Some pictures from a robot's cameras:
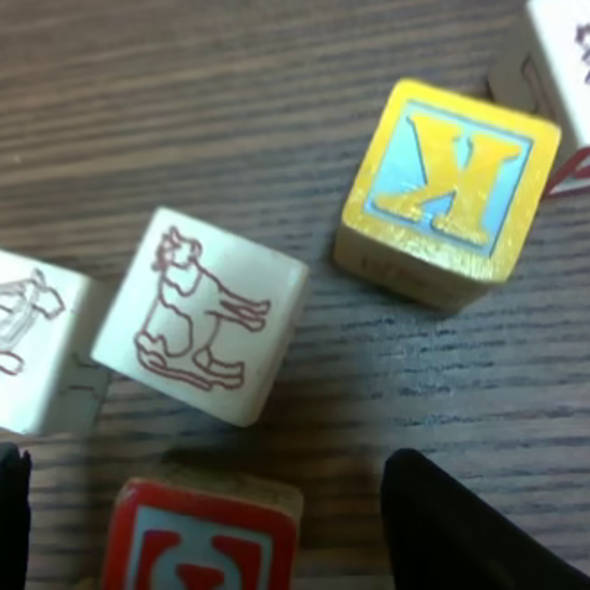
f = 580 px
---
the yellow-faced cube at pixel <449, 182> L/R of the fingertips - Right
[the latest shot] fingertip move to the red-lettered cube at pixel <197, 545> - 0.4 centimetres to the left; 0.7 centimetres down; 0.7 centimetres back
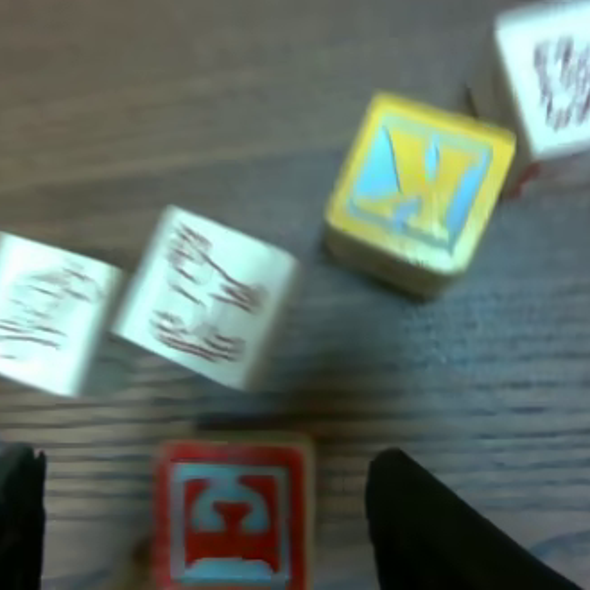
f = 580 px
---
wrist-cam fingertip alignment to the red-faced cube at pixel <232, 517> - 0.2 centimetres to the right; 1.9 centimetres down
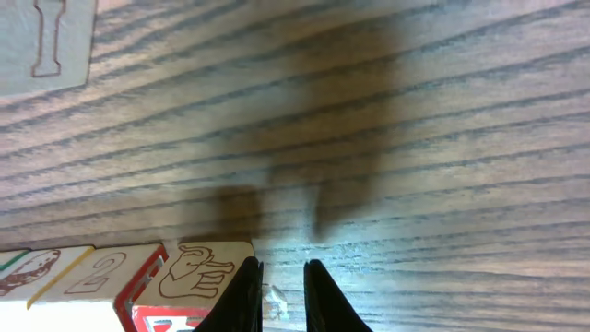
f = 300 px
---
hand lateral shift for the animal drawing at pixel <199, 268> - 3.0 centimetres to the left
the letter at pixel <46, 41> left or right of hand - Left
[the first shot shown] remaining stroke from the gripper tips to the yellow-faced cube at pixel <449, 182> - 2.4 centimetres
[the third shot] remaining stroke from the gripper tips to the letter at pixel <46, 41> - 0.8 centimetres
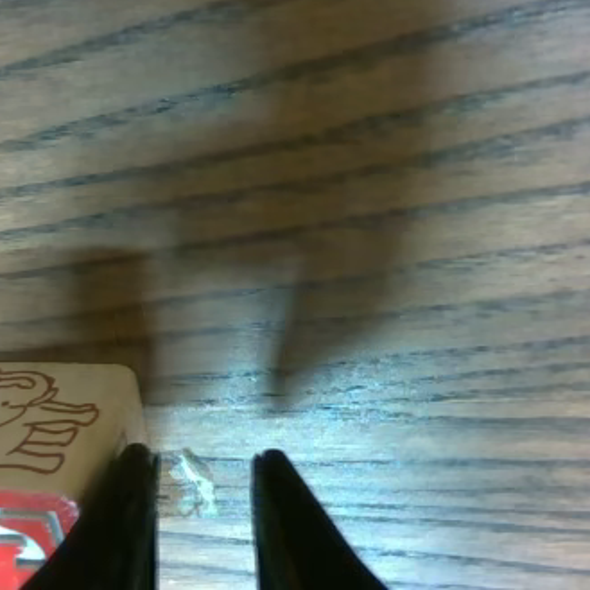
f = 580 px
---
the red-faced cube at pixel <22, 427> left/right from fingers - 3.1 centimetres to the left
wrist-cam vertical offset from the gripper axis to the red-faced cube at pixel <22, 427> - 1.1 centimetres up
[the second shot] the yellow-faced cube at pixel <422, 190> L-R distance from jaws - 4.0 centimetres to the right
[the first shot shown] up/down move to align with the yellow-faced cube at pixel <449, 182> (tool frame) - 4.3 centimetres up
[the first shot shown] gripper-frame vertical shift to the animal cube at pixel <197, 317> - 2.1 centimetres up
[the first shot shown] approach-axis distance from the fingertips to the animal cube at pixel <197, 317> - 1.5 centimetres
